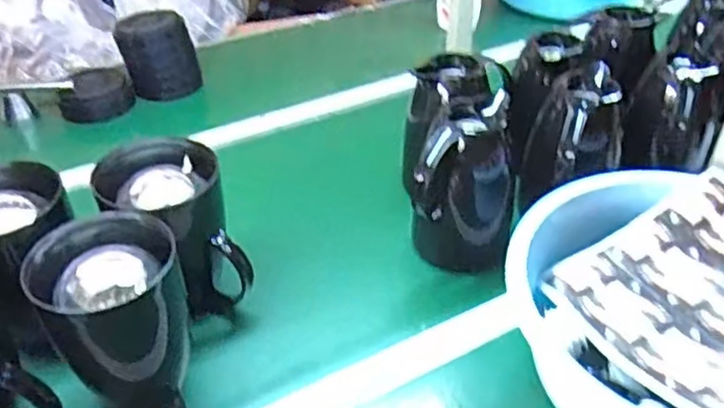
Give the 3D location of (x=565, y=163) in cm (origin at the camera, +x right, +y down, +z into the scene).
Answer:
(24.6, -4.9, 78.5)

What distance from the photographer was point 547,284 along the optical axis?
2.368ft

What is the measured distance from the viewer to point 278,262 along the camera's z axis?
88.2cm

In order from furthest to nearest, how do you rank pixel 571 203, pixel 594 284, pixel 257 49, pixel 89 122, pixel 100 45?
pixel 100 45 → pixel 257 49 → pixel 89 122 → pixel 571 203 → pixel 594 284

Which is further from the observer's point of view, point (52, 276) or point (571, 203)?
point (571, 203)

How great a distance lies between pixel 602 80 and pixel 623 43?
207 millimetres

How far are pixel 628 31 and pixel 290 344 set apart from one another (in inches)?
27.55

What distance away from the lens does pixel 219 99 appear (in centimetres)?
134.0

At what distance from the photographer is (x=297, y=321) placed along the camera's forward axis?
2.656 feet

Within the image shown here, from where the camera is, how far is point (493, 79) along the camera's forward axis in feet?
3.122

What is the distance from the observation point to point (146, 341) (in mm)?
633

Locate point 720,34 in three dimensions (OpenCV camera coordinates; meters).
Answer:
(0.542, -0.256, 0.981)

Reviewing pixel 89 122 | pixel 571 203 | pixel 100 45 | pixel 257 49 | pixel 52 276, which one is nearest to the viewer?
pixel 52 276

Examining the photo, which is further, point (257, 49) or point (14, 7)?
point (14, 7)

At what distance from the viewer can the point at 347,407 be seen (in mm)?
679

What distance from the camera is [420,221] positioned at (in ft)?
2.772

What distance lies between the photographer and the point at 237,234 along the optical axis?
947 millimetres

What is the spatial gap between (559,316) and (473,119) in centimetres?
25.0

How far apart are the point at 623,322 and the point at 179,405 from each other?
1.518ft

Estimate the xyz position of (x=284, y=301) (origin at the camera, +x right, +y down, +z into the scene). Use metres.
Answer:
(-0.098, 0.123, 0.830)

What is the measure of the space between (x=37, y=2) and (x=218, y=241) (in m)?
1.361

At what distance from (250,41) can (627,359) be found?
1.015 metres
